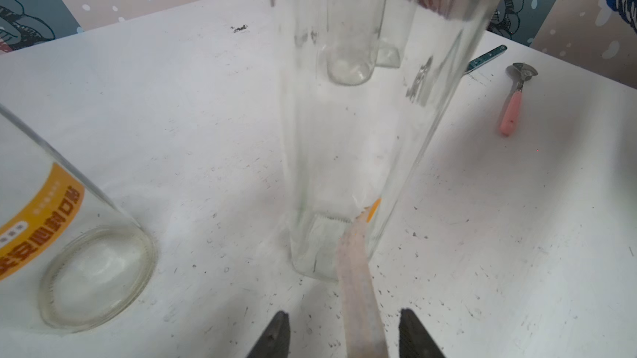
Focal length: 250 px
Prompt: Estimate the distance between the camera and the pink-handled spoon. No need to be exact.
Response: around 362 mm

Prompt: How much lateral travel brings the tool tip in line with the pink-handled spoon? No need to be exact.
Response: right: 270 mm

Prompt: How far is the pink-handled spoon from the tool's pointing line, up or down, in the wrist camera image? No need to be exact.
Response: up: 57 mm

